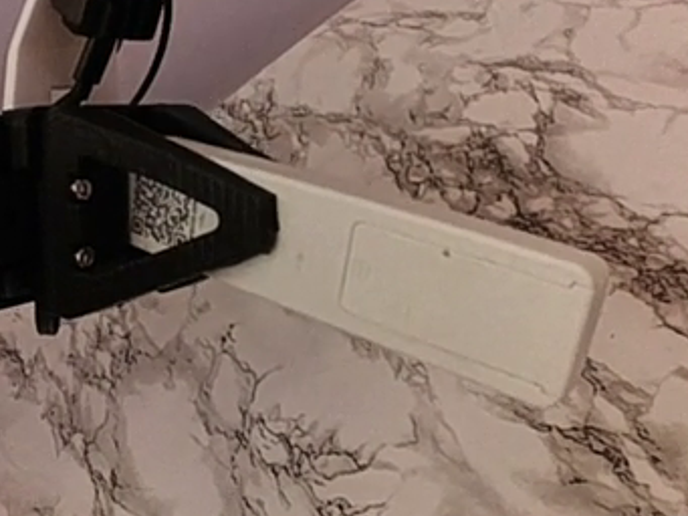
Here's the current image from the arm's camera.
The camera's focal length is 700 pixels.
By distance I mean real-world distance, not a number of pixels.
Measure the straight-line distance from point column 346, row 363 to point column 39, row 303. Roughly is fine. Use a full sentence.
The direct distance between point column 346, row 363 and point column 39, row 303 works out to 204 millimetres.

Where along the depth axis is point column 652, row 500, counting from the camera? Roughly is fine. Use a full sentence.
Looking through the camera, point column 652, row 500 is about 265 millimetres away.

Tell me the distance between the camera and point column 75, row 59. Roughly is fine. Use a full sentence.
By my estimate, point column 75, row 59 is 226 millimetres from the camera.

What's the spatial distance between point column 75, row 59 and point column 350, row 267? Roughly is fine. Use a full sentence.
The Euclidean distance from point column 75, row 59 to point column 350, row 267 measures 130 millimetres.

Camera-to-point column 350, row 267 range? Roughly is fine. Use a full sentence.
In camera coordinates, point column 350, row 267 has a depth of 175 millimetres.

Looking at this photo, what's the depth of point column 33, row 45? Roughly is fine. Use a full sentence.
Measured from the camera, point column 33, row 45 is 217 millimetres away.

